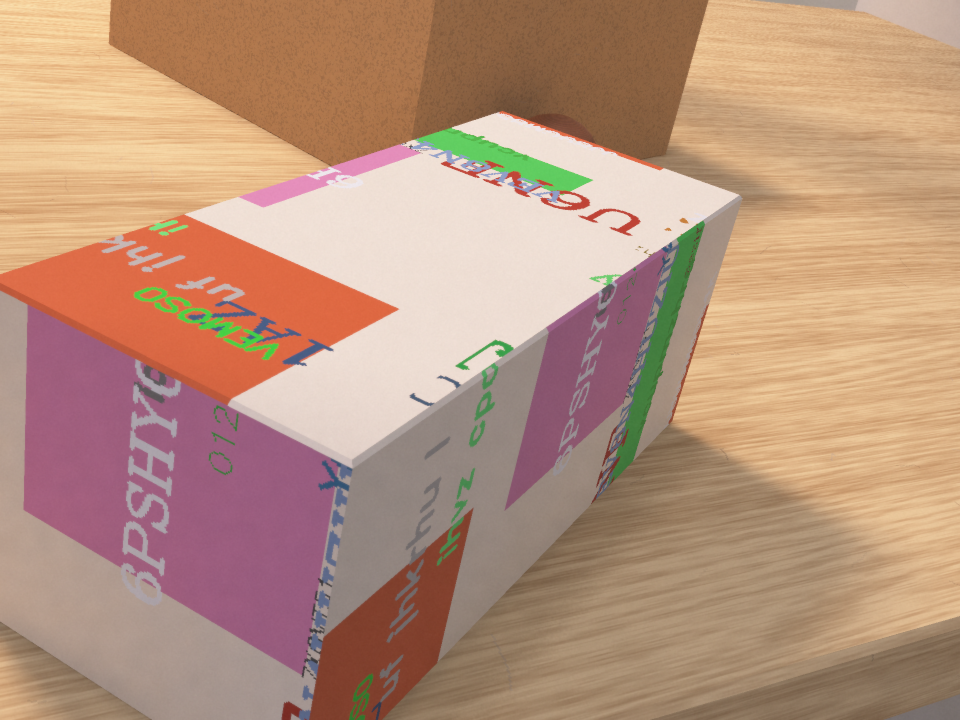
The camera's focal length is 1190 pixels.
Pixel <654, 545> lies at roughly 290 mm from the camera.
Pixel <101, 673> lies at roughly 214 mm from the camera.
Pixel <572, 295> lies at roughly 234 mm from the camera.
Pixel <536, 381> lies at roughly 223 mm from the camera.
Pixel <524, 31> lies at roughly 464 mm from the camera.
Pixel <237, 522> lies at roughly 183 mm from the camera.
